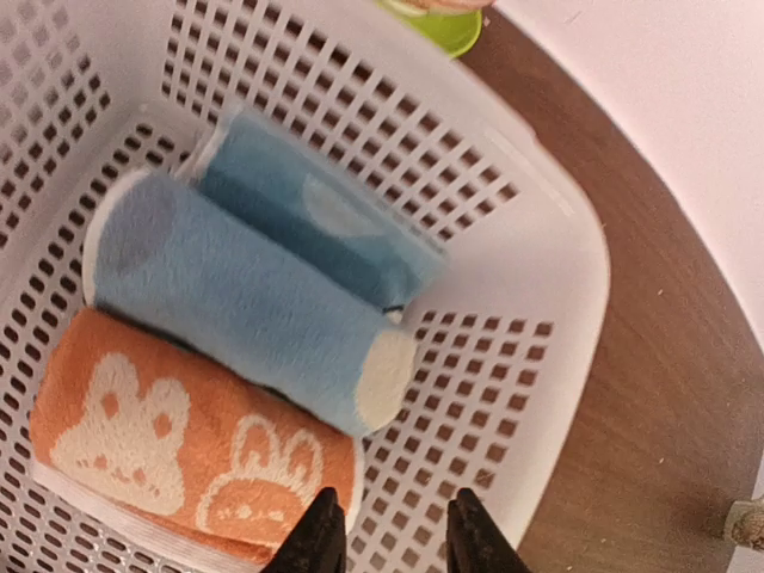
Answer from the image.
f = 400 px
**How far are the pincers' tips from the blue towel near (x=171, y=263)?**
10.4 cm

**What lateral and vertical jog brings the TCP onto the line toward the white basket near (x=112, y=84)?**
left by 13.8 cm / up by 12.2 cm

**How far should you strafe to line up with the rabbit towel near (x=149, y=424)?**
left by 8.4 cm

**pointing at the green saucer near (x=455, y=32): required horizontal and vertical move**
right by 4.3 cm / up by 16.1 cm

**Determine the axial distance between the fingertips and the white basket near (x=112, y=84).**
10.9 cm

**Along the gripper's pointing direction, would the rabbit towel near (x=149, y=424) lie beyond a 1 cm advance? (Y/N)**
Y

